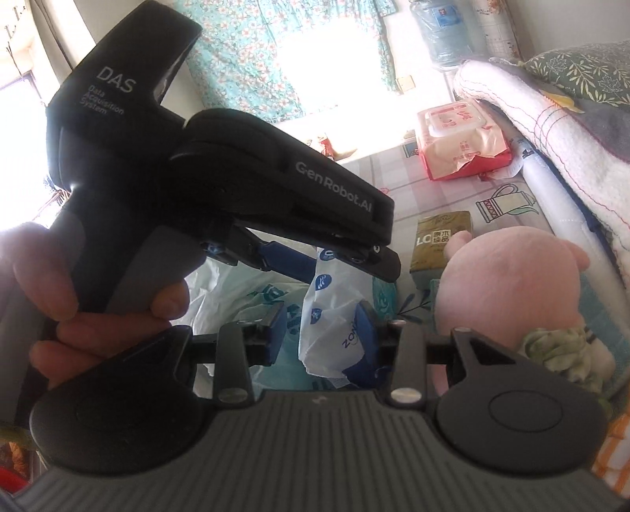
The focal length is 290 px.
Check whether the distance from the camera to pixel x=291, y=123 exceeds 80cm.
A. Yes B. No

A.

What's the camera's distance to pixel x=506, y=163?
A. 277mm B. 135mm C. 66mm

A.

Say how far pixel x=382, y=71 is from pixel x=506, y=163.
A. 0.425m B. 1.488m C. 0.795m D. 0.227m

B.

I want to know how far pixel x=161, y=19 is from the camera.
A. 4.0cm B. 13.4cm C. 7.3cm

C.

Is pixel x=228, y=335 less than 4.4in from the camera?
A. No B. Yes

B.

